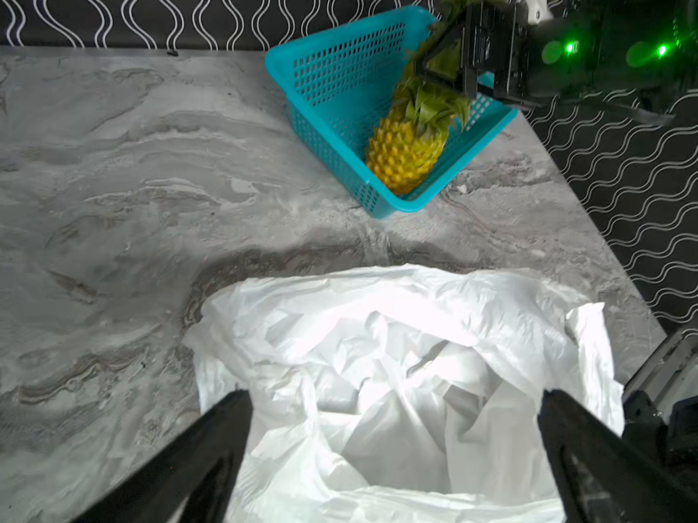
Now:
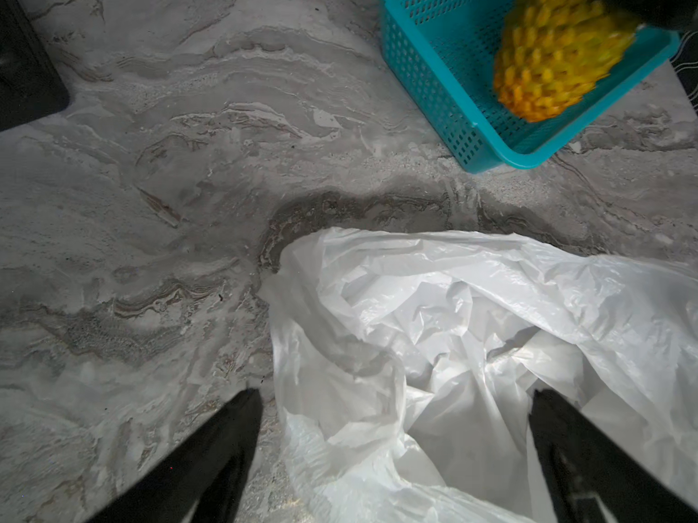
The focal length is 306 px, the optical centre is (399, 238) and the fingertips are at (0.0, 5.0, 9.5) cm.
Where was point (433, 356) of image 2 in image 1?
[358, 382]
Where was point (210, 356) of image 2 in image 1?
[133, 426]
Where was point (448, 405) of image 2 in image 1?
[375, 424]
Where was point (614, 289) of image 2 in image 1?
[489, 296]
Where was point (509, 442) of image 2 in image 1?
[433, 446]
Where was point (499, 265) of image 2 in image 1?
[398, 291]
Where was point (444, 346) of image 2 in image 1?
[367, 371]
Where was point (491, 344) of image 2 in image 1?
[409, 362]
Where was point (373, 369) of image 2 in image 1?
[284, 382]
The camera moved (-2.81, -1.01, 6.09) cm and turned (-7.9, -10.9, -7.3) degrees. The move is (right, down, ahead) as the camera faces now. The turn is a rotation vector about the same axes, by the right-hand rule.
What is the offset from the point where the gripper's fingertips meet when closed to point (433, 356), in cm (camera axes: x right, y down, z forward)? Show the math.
Same point in image 1: (358, 382)
Lens distortion: small
With the camera's turn undone = (358, 382) rotated by (7.9, 10.9, 7.3) degrees = (403, 330)
Disparity in x = 403 - 433 = -30 px
Pixels from centre = 403 - 399 = 4 px
Depth = (focal length × move right - pixels from centre × move ahead) / disparity = (306 × (-2.81) - 4 × 6.09) / (-30) = (-859.86 - 24.36) / (-30) = -884.22 / (-30) = 29.5 cm
Right of the camera ≈ 3.2 cm
Down from the camera ≈ 10.7 cm
Offset = (right, down, depth) - fingertips = (3.2, 10.7, 29.5) - (0.0, 5.0, 9.5) = (3.2, 5.7, 20.0) cm
Would closing now pinch that exact spot? no
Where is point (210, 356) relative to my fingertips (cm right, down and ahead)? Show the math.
Same point in image 1: (133, 426)
Lens distortion: small, but non-square pixels can throw off triangulation
Estimated depth ≈ 27.1 cm
Right of the camera ≈ -16.8 cm
Down from the camera ≈ 9.8 cm
Offset = (right, down, depth) - fingertips = (-16.8, 9.8, 27.1) - (0.0, 5.0, 9.5) = (-16.8, 4.8, 17.6) cm
Would closing now pinch that exact spot? no
